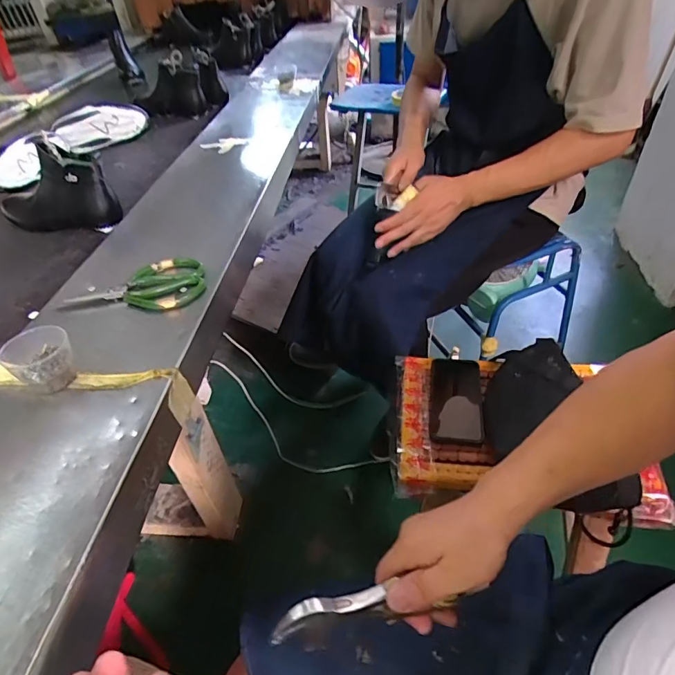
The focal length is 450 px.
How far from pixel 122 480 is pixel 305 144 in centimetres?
217.7

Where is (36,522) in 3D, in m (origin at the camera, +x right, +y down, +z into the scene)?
(-0.248, 0.152, 0.373)

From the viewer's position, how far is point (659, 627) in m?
0.29

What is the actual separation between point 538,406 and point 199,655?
844 millimetres

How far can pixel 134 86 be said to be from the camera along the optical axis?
1.57 meters

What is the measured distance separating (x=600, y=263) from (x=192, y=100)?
1.38 meters

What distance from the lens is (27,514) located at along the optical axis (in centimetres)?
37.8

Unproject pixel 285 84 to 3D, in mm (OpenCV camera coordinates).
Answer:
(-148, -724, 1299)

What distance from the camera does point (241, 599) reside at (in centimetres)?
97.7

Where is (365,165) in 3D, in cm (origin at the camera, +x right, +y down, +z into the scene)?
(13.0, -79.5, 209.7)

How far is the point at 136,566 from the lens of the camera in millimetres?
974

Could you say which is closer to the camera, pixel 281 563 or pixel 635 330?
pixel 281 563

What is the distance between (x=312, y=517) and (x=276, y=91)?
3.603 ft

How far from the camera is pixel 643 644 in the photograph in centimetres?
29.0

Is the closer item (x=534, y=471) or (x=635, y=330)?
(x=534, y=471)

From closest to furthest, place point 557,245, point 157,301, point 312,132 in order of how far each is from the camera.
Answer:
point 157,301 → point 557,245 → point 312,132

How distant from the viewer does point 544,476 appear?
1.227 feet

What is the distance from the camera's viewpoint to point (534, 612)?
0.42 m

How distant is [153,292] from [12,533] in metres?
0.31

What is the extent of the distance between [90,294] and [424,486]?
52.9 centimetres

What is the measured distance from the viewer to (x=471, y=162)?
1.00 meters

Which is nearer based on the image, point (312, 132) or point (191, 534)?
point (191, 534)

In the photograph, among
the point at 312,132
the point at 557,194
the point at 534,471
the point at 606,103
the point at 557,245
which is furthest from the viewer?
the point at 312,132
